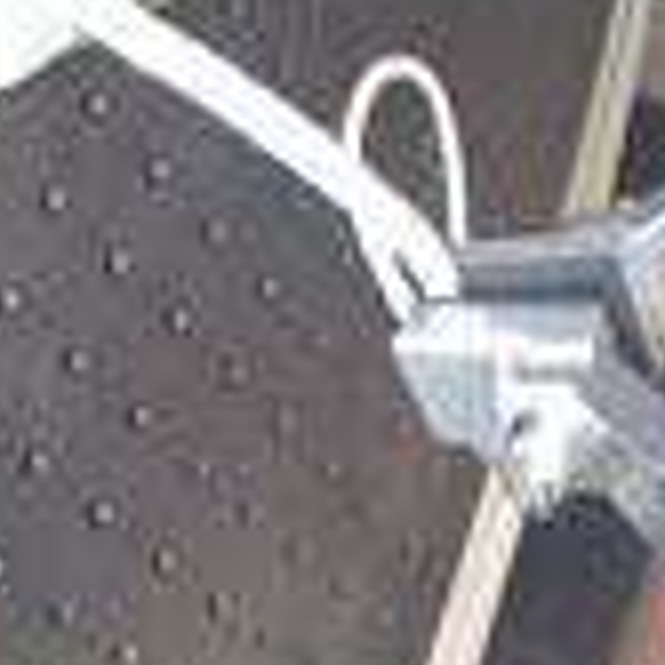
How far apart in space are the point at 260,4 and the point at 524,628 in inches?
15.69

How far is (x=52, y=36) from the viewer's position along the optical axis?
7.79 inches

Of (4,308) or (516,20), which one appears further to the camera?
(516,20)

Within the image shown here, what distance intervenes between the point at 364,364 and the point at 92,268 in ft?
0.36

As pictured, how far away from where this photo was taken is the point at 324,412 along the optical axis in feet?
0.97

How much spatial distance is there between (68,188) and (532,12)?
0.751ft

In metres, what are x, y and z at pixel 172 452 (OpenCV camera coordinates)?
(-0.049, 0.028, 0.256)

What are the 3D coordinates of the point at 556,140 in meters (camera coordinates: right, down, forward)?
(0.104, -0.066, 0.382)

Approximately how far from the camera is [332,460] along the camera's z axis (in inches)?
11.80

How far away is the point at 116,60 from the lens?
237 mm

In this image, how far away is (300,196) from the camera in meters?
0.28

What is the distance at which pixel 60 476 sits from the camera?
0.23 meters

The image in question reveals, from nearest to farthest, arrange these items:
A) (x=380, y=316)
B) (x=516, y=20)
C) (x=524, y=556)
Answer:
(x=380, y=316) → (x=516, y=20) → (x=524, y=556)

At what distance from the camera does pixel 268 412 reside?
0.28 metres

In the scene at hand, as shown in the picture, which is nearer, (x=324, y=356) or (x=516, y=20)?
(x=324, y=356)

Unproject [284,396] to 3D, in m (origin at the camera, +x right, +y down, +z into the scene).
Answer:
(-0.016, 0.016, 0.284)

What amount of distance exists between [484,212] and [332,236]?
0.08 meters

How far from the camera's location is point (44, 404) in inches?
8.97

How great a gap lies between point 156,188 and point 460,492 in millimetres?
166

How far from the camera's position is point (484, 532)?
14.66 inches

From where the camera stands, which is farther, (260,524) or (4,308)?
(260,524)

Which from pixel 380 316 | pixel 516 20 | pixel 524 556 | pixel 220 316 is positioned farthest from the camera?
pixel 524 556

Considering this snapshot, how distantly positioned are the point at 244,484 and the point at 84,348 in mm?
67
